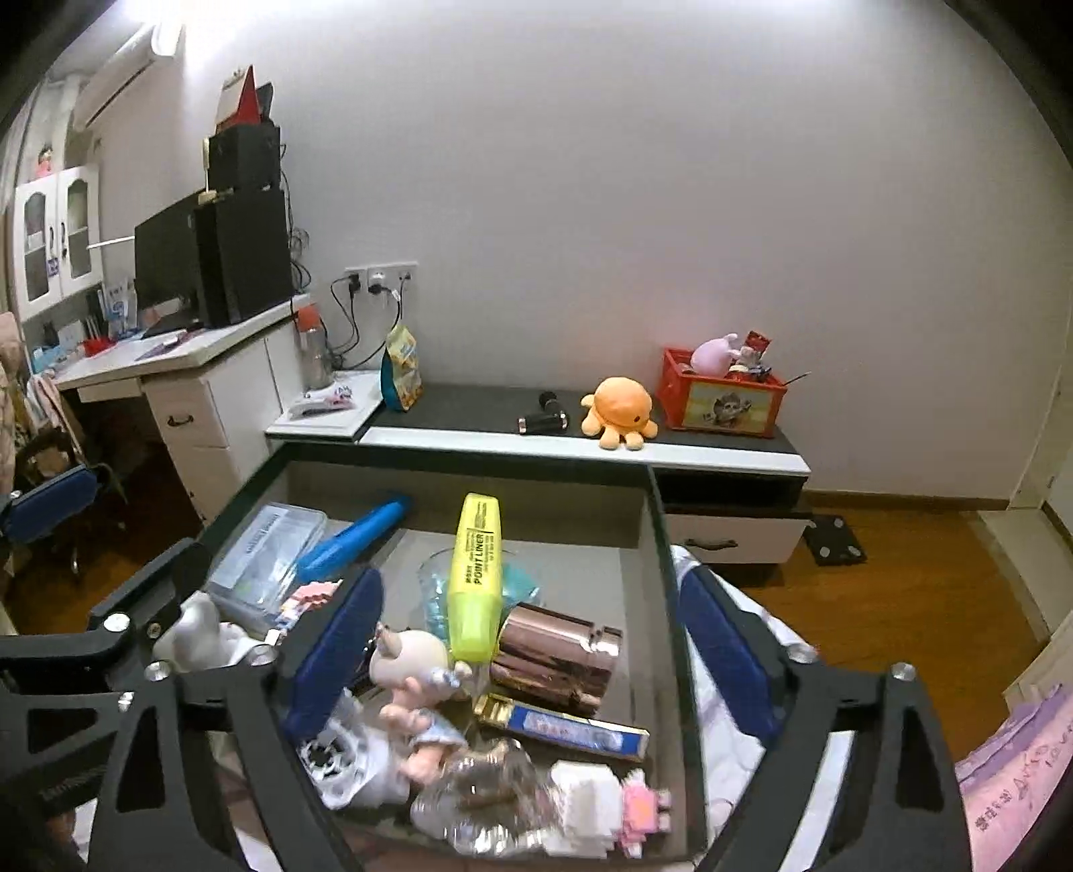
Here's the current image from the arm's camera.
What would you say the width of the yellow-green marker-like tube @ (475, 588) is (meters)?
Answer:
~0.024 m
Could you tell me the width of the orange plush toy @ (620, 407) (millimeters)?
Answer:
~151 mm
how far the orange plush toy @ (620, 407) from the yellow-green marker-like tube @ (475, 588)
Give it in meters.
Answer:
~0.822 m
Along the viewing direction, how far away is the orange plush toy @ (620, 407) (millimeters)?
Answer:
~945 mm
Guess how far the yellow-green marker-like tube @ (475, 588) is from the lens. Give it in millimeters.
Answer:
~179 mm
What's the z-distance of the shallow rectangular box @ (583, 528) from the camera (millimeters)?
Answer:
~282 mm
